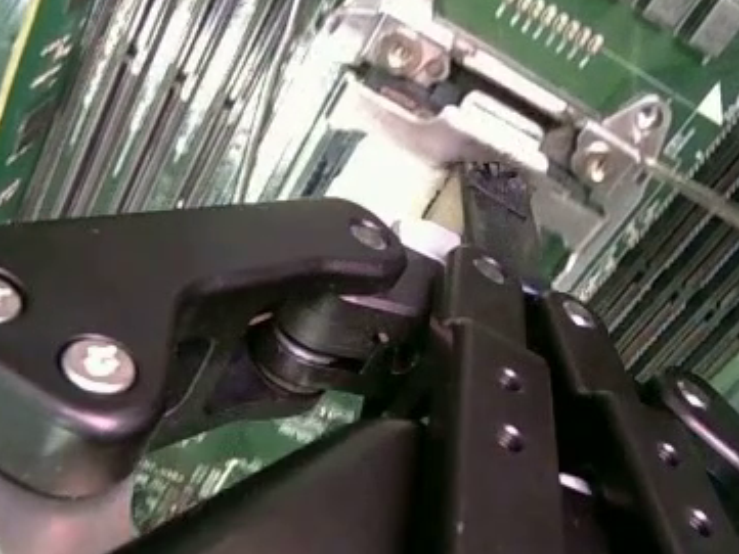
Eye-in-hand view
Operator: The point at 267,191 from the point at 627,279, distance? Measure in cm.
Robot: approx. 8.2 cm
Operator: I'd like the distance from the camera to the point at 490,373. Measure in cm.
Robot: approx. 9.3 cm
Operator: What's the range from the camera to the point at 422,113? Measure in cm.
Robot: approx. 15.4 cm
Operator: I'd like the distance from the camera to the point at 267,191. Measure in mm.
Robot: approx. 174 mm
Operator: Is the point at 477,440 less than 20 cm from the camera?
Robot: yep
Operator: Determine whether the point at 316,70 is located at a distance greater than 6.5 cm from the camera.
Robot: yep
